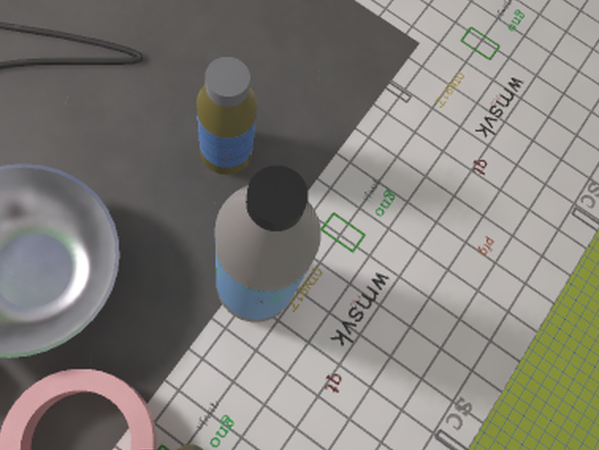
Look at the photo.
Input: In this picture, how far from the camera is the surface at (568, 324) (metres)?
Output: 1.149 metres.
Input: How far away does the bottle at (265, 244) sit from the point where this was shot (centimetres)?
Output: 31.0 centimetres.
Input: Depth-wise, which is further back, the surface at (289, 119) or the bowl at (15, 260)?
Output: The surface at (289, 119).
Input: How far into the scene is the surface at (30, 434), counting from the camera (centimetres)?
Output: 40.6 centimetres.
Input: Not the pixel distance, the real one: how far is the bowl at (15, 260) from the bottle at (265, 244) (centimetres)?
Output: 24.7 centimetres.
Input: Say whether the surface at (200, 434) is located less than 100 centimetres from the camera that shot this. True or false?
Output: True.
